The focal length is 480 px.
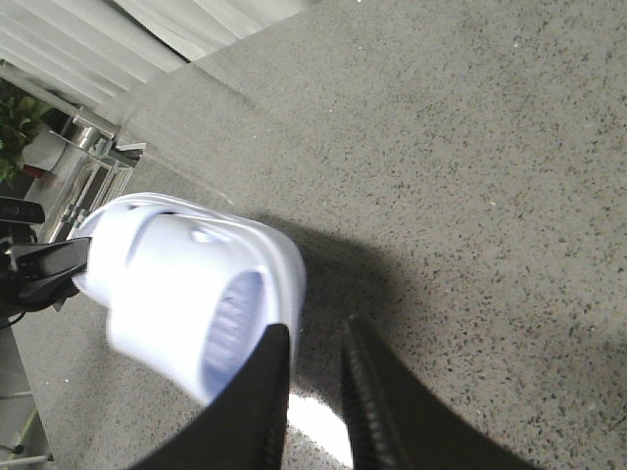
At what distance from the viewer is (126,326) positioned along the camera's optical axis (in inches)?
12.23

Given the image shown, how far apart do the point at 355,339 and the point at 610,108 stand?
230 millimetres

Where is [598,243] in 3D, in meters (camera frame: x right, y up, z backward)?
(0.133, -0.009, -0.230)

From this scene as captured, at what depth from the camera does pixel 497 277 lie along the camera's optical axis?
0.260 m

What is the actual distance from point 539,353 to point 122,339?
24.8 cm

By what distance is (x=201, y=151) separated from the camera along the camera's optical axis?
682 millimetres

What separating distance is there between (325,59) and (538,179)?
31.9 cm

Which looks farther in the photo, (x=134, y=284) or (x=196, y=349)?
(x=134, y=284)

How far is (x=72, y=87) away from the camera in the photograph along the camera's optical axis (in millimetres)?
1390

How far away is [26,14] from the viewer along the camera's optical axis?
1.020 meters

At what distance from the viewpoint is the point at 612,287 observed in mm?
217

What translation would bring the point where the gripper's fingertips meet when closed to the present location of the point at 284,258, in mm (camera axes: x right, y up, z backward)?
(-19, 13, -151)

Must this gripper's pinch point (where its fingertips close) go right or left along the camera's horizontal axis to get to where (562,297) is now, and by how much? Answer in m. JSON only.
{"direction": "right", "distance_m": 0.116}

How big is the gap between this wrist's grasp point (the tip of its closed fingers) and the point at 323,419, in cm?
20.6

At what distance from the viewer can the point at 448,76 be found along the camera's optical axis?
362mm

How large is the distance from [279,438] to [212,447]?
21 mm

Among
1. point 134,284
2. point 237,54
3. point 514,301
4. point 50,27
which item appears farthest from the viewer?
point 50,27

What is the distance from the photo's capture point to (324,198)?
408mm

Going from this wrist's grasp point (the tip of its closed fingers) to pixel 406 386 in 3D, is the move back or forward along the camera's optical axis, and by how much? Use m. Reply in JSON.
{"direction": "back", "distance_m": 0.036}

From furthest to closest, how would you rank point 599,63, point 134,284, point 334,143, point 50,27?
point 50,27 > point 334,143 > point 134,284 > point 599,63

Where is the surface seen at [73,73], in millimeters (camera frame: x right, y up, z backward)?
(-653, 405, -1298)

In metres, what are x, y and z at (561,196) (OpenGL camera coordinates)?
(0.128, 0.015, -0.254)

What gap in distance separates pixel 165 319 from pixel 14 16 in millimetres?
1081

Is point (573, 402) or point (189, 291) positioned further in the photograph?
point (189, 291)

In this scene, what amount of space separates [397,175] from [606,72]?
0.141 m

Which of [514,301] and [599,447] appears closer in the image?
[599,447]

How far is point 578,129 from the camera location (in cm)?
26.4
